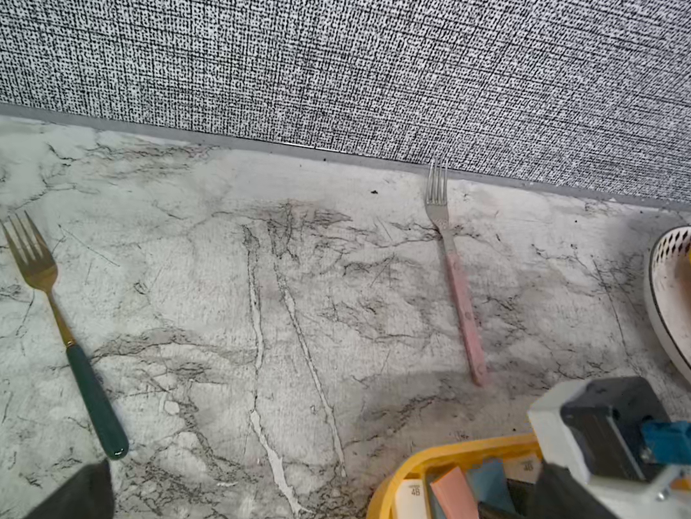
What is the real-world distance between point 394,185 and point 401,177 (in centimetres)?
1.4

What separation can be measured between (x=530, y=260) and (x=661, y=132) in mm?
206

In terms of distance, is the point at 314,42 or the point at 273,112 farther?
the point at 273,112

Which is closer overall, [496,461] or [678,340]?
[496,461]

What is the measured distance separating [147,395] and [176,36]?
27.8cm

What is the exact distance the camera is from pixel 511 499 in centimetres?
8.7

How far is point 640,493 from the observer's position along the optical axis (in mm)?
192

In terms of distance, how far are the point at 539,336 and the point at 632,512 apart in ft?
0.78

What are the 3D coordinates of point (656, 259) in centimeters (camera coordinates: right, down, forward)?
(31.5, -0.1, 46.6)

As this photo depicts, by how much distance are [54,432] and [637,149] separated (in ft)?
2.03

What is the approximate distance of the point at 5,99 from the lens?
378 mm

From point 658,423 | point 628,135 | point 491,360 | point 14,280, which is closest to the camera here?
point 658,423

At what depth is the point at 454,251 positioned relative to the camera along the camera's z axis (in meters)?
0.43

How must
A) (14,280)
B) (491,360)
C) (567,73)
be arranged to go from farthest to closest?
(567,73) > (491,360) > (14,280)

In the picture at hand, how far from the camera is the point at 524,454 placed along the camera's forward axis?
321mm

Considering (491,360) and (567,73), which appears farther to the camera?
(567,73)

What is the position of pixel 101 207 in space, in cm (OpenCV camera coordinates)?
(-20.9, -4.2, 34.9)

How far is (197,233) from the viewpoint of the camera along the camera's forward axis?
1.197ft

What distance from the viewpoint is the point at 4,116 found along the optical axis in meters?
0.36

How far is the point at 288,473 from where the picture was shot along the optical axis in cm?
31.1

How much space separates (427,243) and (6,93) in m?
0.42

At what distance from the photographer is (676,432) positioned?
0.589 ft

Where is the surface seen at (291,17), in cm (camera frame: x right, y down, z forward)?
(-4.7, -19.2, 35.2)
